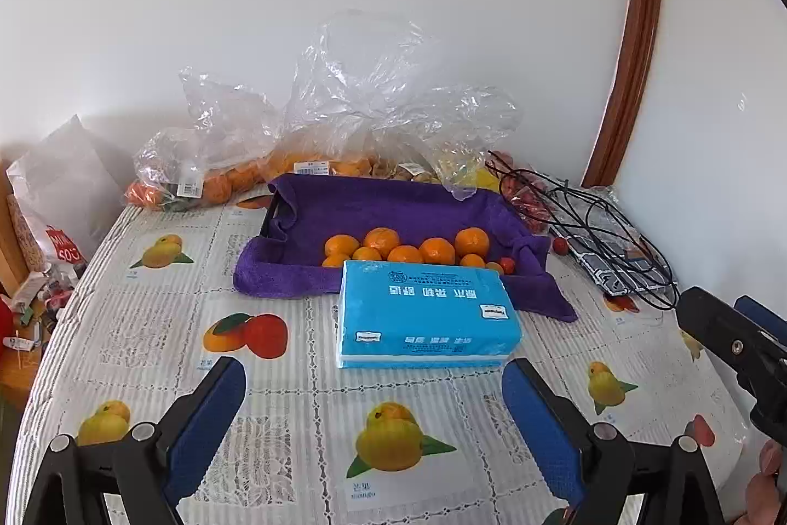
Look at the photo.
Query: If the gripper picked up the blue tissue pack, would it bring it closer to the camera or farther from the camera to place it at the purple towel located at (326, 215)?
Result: farther
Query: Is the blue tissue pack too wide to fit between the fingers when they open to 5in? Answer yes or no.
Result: No.
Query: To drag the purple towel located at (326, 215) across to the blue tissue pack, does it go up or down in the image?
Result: down
